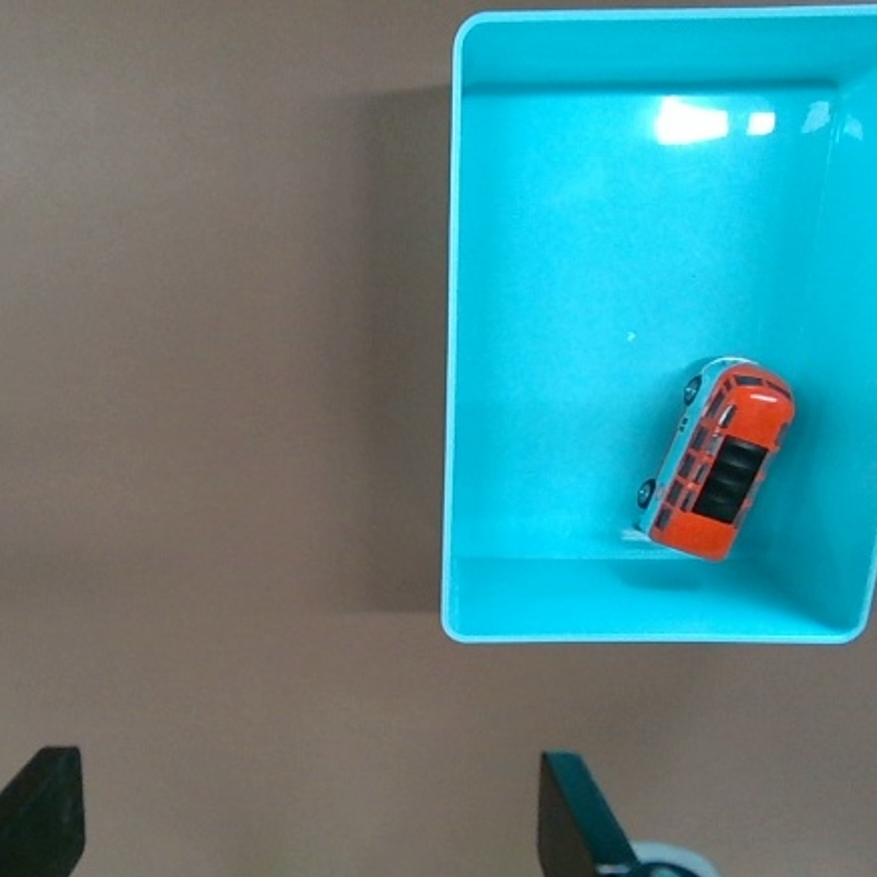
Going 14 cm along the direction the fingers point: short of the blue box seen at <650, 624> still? Yep.
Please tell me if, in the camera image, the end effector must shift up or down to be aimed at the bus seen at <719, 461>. Up.
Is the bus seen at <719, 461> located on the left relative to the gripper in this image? Nope.
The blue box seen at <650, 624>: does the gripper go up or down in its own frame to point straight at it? Down.
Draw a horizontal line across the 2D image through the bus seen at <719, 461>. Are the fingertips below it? Yep.
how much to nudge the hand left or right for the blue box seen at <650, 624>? 17.7 cm right.
